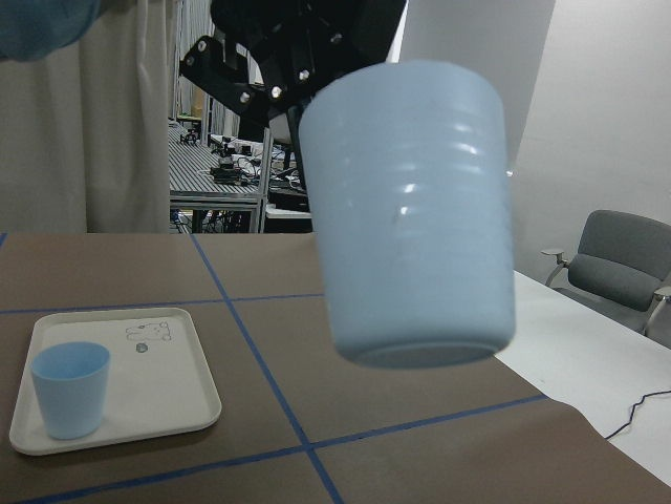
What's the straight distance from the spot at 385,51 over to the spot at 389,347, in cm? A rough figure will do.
15 centimeters.
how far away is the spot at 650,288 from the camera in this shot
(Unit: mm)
2241 millimeters.
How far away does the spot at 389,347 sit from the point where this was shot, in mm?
181 millimeters.
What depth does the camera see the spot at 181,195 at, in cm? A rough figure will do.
182 centimeters.
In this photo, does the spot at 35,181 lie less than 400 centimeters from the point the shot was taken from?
Yep.
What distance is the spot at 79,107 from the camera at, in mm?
1527 millimeters.
